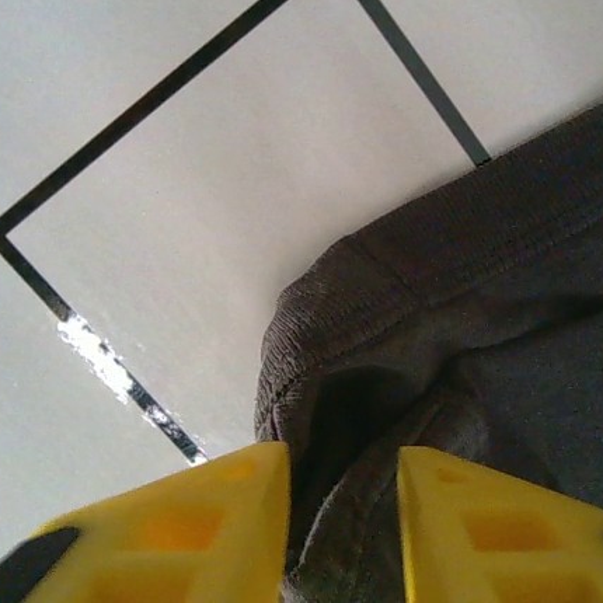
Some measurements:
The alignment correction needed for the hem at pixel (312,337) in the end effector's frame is 6 mm left and 10 mm up.
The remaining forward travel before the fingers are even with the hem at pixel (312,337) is 26 mm.
